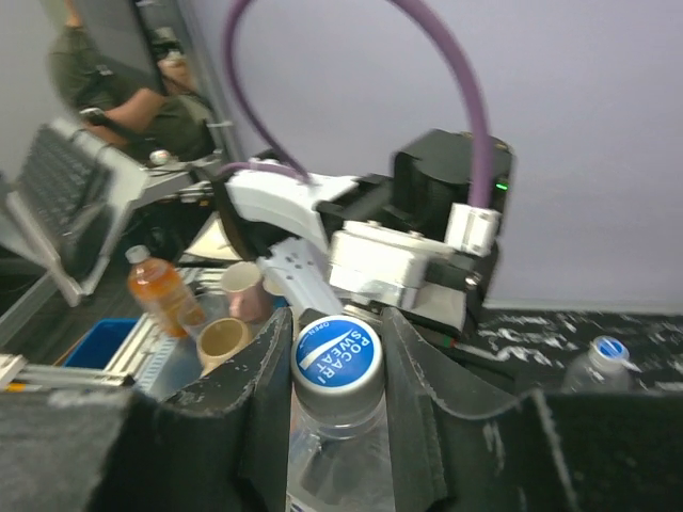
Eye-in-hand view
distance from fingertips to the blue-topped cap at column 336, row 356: 1.1 in
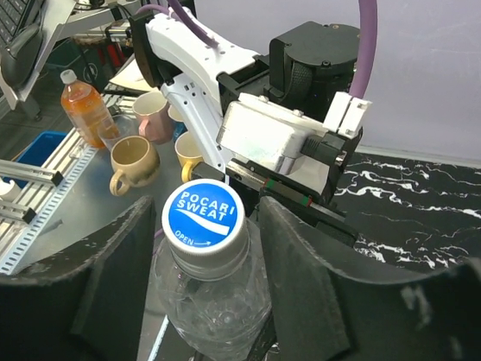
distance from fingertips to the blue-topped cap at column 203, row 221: 1.3 in
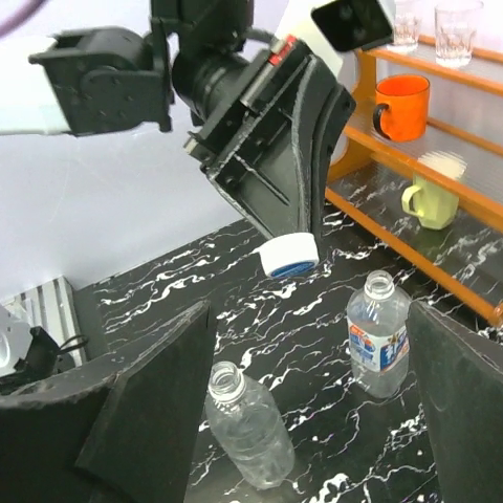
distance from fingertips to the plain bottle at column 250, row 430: 10.6 in
